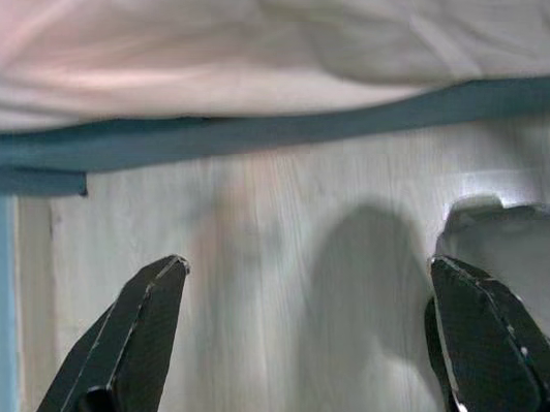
| the spot at pixel (165, 346) distance to camera (meters) | 0.093 |
| the spot at pixel (103, 194) depth beyond the spot at pixel (305, 406) (meters) | 0.123 |
| the spot at pixel (309, 345) camera range (meters) | 0.566 |
| the spot at pixel (99, 80) depth estimate (meters) | 0.308 |
| sensor-to-spot at pixel (163, 51) distance (meters) | 0.278 |
| viewer distance to the spot at pixel (486, 153) (meters) | 0.532 |
| Distance (the spot at pixel (163, 51), the spot at pixel (486, 153)) (meters) | 0.428 |
